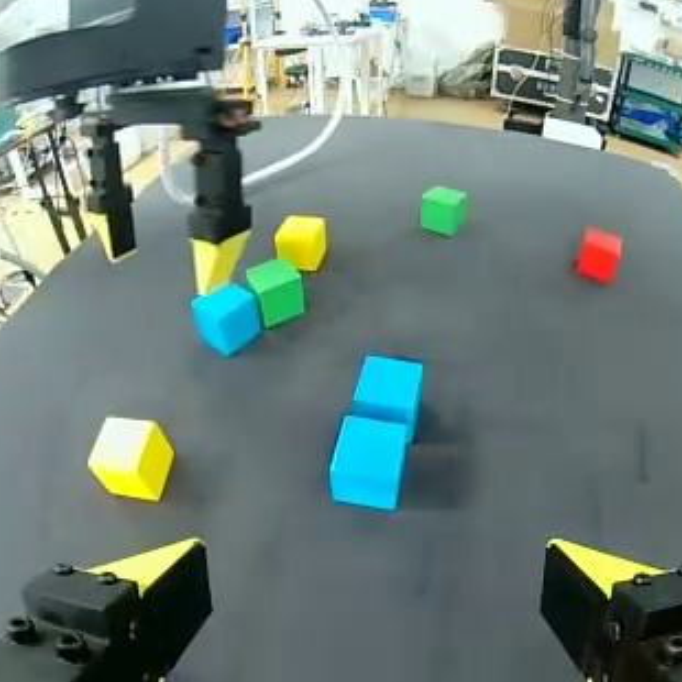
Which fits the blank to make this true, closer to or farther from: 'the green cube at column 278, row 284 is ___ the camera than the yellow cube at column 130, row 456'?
Farther from.
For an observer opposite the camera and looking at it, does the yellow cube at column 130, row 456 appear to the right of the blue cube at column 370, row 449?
Yes.
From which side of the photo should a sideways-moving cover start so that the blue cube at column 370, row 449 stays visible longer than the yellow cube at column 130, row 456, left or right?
Left.
